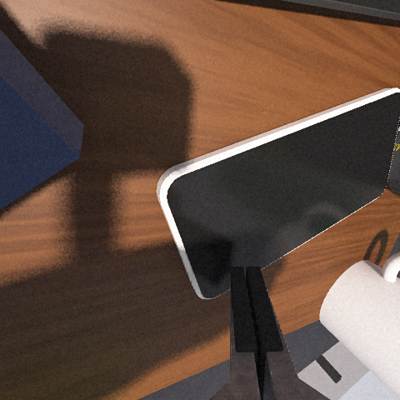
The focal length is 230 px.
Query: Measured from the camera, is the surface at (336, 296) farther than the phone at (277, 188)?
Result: Yes.
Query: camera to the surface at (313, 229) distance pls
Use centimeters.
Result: Estimated at 12.5 centimeters.
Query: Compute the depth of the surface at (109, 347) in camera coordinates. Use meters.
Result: Looks like 0.107 meters.
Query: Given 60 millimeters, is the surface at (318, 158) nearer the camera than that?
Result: No.
